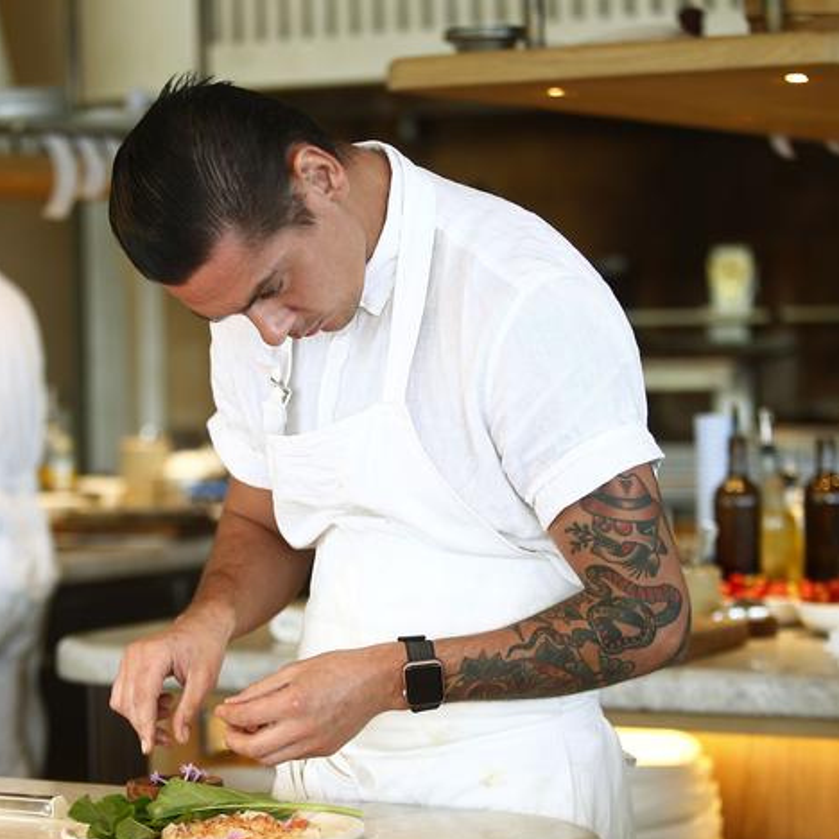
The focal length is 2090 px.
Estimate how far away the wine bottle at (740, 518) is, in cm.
419.9
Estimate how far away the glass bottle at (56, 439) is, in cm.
737.9
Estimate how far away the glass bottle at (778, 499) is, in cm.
426.2
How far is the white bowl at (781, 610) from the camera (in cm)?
395.3
